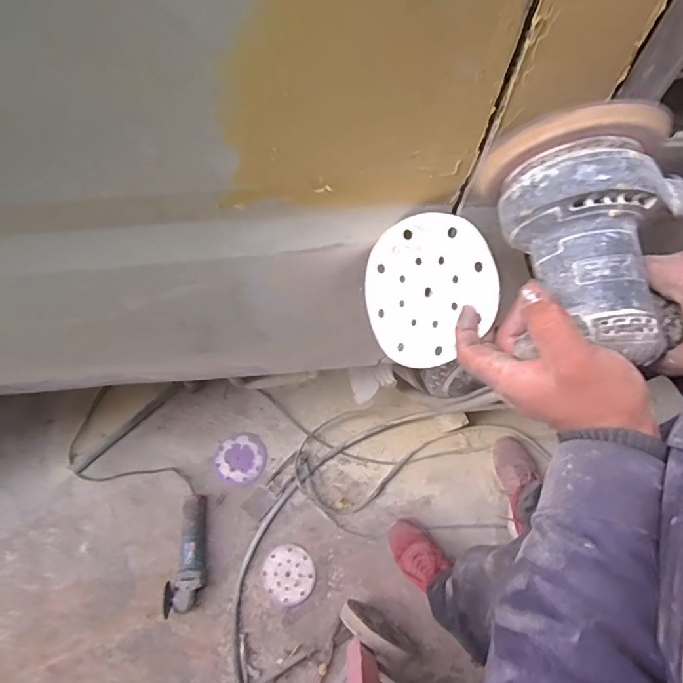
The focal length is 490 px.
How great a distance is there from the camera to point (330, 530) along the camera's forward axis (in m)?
1.304

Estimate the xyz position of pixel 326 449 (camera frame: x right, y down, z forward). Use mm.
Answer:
(-41, 300, 1356)

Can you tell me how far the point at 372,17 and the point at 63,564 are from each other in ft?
4.827

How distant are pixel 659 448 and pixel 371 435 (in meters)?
1.073

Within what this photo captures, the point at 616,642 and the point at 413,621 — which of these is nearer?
the point at 616,642

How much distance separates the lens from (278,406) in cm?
141.0

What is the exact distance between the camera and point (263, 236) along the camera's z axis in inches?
18.45

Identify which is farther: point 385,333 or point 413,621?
point 413,621

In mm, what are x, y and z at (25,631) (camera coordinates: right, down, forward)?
(-798, 732, 1240)

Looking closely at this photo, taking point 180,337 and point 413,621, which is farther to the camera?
point 413,621

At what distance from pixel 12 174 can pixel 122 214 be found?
0.079 m

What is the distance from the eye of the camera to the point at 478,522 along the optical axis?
1.314m

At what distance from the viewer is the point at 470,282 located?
0.430m

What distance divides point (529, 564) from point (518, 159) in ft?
0.957

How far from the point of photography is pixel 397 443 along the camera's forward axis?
136.0 centimetres

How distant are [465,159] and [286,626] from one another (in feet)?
4.037

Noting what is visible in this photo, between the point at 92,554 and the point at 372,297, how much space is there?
47.79 inches

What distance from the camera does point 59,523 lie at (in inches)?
51.92

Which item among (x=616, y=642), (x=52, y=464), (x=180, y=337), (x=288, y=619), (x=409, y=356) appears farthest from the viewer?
(x=52, y=464)

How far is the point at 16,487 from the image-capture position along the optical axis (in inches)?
53.69

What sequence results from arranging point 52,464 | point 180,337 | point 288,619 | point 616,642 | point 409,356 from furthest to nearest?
point 52,464 > point 288,619 > point 180,337 > point 409,356 > point 616,642

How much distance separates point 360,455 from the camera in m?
1.360

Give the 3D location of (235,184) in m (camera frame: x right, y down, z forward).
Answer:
(-0.085, -0.127, 0.396)
